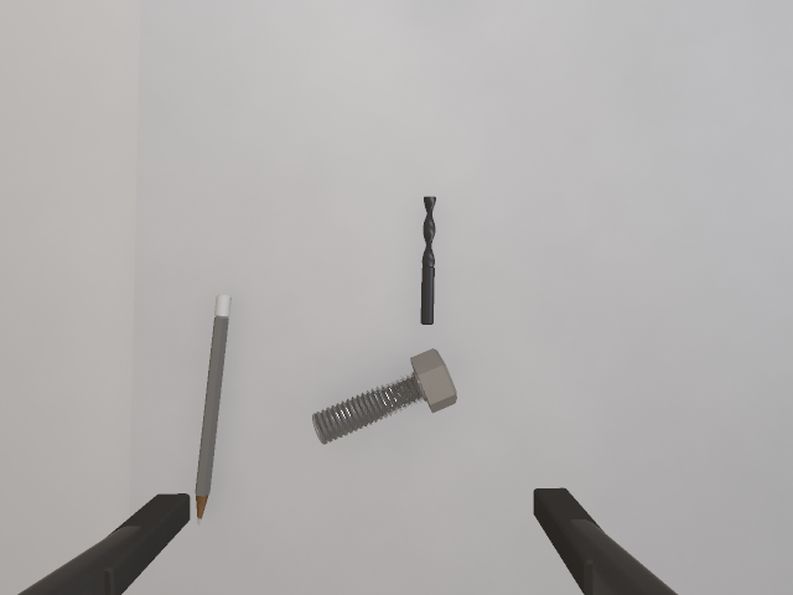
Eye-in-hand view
Q: Camera frame question: should the TCP go up or down to point at the drill bit seen at <428, 264>?
A: up
Q: Please report the left/right offset of the pencil seen at <212, 403> from the gripper. (in cm) Number only. Positive means right.
A: -8.0
Q: Is the drill bit seen at <428, 264> on the left or right of the gripper as seen in the photo?
A: right
